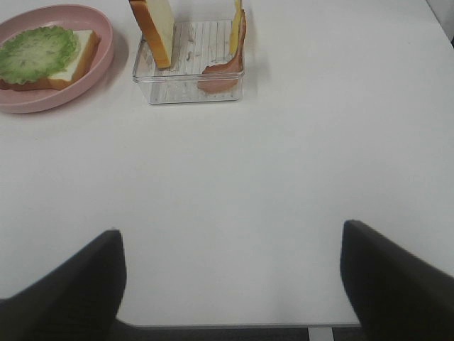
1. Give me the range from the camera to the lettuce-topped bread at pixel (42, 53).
Roughly 47.6cm.
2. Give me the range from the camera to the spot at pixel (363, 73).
Roughly 45.9cm.
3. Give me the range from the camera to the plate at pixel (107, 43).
Roughly 50.5cm.
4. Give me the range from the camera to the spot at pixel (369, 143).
Roughly 39.6cm.
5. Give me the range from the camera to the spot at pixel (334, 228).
Roughly 34.2cm.
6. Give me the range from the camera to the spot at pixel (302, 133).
Roughly 41.0cm.
